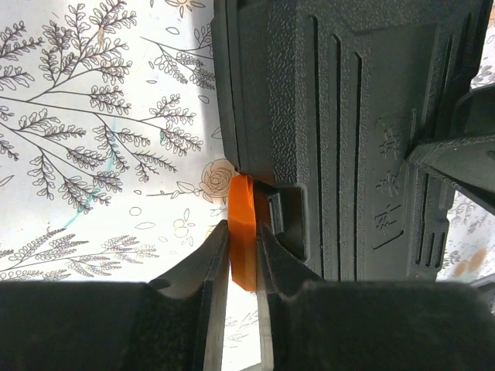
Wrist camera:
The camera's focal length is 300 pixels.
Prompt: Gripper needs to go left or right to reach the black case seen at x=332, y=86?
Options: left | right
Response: right

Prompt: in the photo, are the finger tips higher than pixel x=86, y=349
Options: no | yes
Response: yes

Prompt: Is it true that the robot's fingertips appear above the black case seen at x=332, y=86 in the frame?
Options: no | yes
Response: no

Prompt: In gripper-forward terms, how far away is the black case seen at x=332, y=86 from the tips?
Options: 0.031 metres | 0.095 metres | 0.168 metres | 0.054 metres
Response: 0.031 metres

